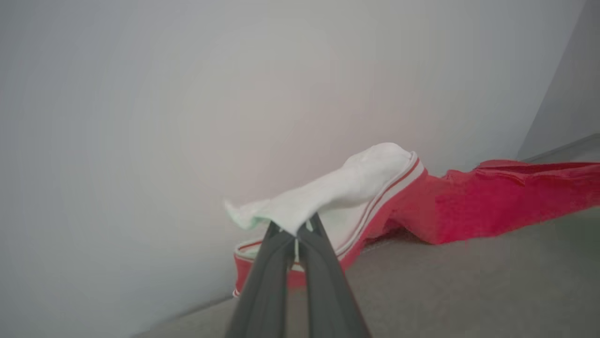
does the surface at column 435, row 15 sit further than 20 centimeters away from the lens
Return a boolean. true
